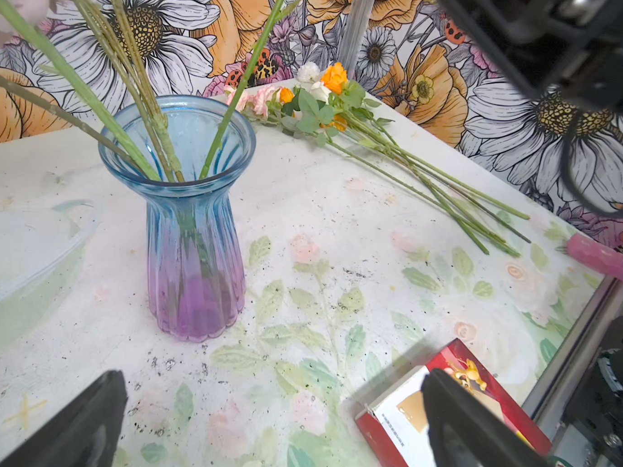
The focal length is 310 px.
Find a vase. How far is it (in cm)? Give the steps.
Position in the image: (196, 286)
Endpoints: (162, 96), (234, 322)
Span in pixels = √((234 - 162)² + (322 - 96)²) = 237 px
Real span ≈ 22.6 cm
Depth = focal length × real span / span in pixels = 310 × 22.6 / 237 = 29.6 cm
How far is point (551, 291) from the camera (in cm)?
44.0
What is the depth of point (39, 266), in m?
0.37
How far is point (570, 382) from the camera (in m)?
0.36
